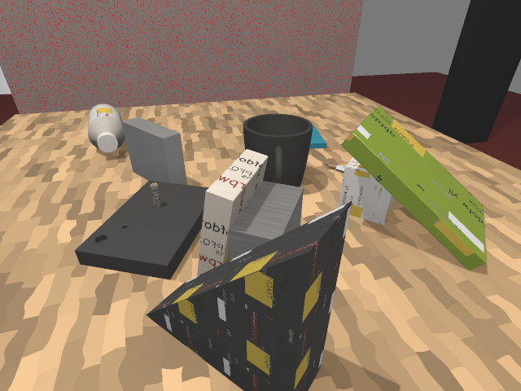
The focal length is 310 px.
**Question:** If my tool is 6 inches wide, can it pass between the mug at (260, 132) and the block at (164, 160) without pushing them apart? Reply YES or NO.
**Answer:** NO

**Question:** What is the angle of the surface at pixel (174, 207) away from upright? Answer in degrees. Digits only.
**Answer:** 90

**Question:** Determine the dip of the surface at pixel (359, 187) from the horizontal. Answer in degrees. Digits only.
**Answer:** 90

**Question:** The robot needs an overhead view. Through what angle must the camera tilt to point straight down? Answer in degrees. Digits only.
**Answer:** 58

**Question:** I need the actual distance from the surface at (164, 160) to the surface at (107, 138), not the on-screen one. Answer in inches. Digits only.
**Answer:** 6

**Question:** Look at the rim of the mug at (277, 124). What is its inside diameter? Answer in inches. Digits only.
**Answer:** 3

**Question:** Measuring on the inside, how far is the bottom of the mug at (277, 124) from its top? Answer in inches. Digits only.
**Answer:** 3

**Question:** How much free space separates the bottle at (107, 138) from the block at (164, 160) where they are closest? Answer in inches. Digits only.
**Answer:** 2

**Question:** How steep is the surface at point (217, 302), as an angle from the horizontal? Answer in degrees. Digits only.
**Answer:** 90

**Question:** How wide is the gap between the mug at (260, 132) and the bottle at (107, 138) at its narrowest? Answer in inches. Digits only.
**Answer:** 9

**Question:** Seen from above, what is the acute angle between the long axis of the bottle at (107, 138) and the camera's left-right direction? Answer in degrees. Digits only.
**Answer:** 66

